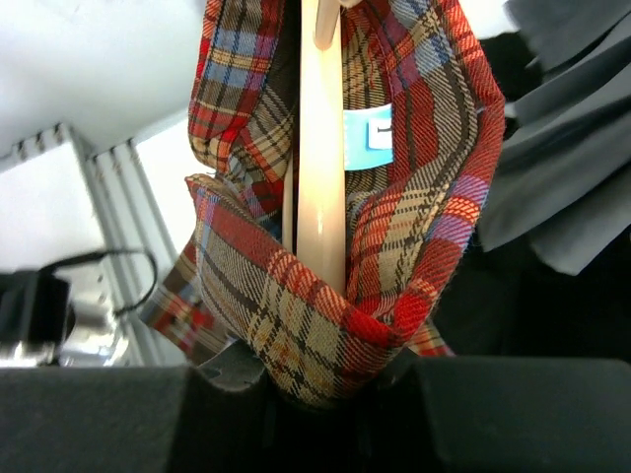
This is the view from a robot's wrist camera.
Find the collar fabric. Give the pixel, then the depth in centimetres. (296, 315), 8.1 centimeters
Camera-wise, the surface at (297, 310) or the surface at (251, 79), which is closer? The surface at (297, 310)
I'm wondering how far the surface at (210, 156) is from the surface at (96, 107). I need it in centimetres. 61.2 centimeters
